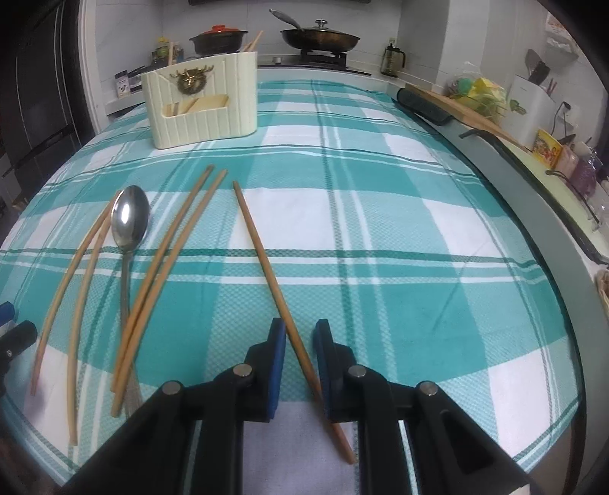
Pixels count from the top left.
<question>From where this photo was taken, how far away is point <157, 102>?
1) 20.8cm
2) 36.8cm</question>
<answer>1)</answer>
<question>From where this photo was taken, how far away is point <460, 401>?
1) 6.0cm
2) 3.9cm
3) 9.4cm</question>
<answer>3)</answer>
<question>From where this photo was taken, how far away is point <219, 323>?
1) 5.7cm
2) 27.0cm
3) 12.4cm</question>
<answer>3)</answer>
